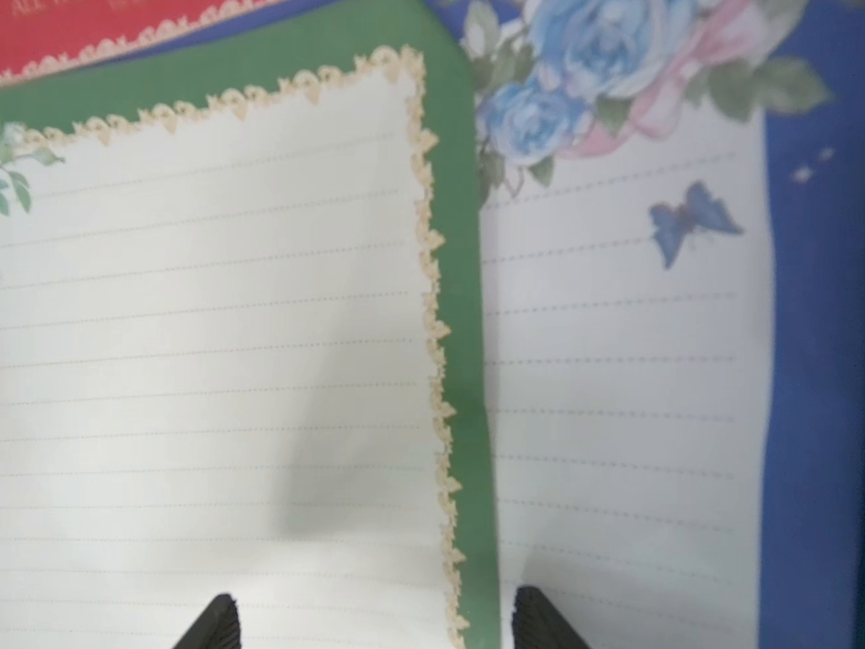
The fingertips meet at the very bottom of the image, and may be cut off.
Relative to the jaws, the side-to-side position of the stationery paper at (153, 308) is 50 millimeters left.
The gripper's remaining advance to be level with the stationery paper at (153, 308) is 33 millimeters.
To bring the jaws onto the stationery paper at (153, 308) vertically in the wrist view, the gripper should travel 53 millimeters up.
